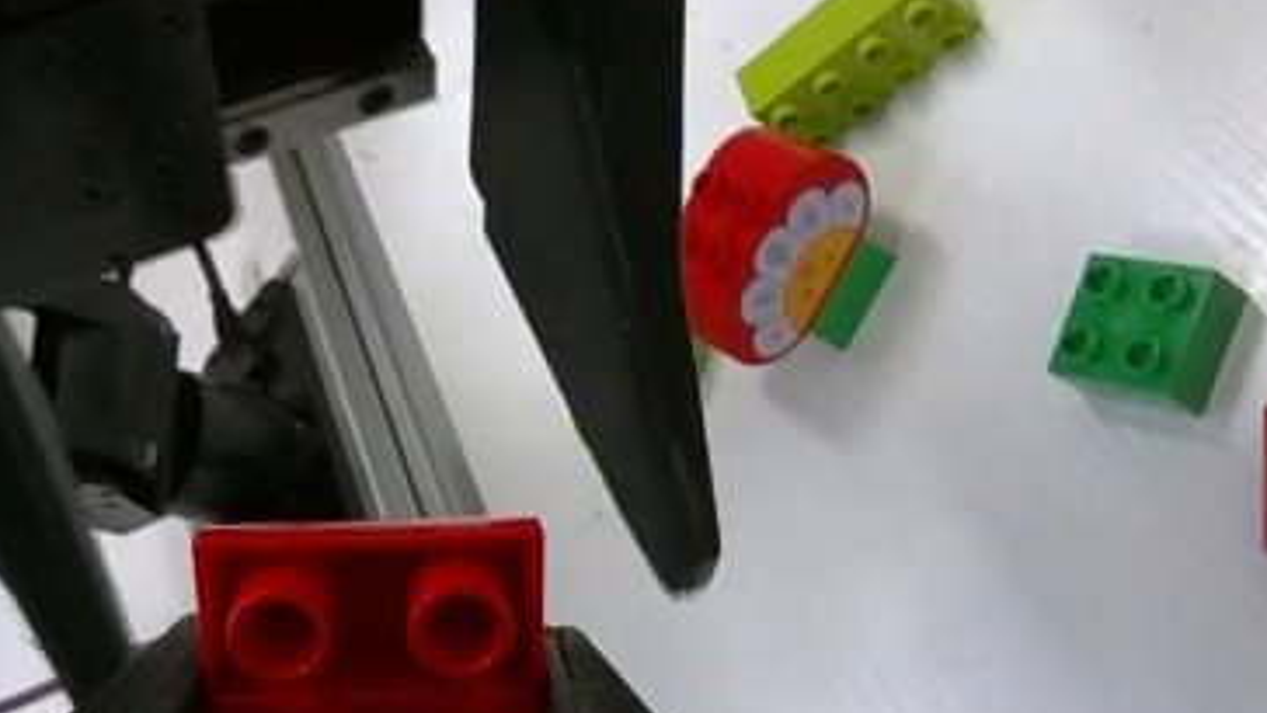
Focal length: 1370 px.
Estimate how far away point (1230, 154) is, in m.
0.333
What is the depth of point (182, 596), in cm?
66.1
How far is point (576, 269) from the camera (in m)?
0.174
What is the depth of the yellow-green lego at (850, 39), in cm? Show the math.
Physical size ≈ 3.5 cm
Opposite edges: (820, 3), (893, 92)
Size in the image = √((893 − 820)² + (92 − 3)²) = 115 px
Distance = focal length × physical size ÷ size in the image = 1370 × 3.5 ÷ 115 = 41.7 cm
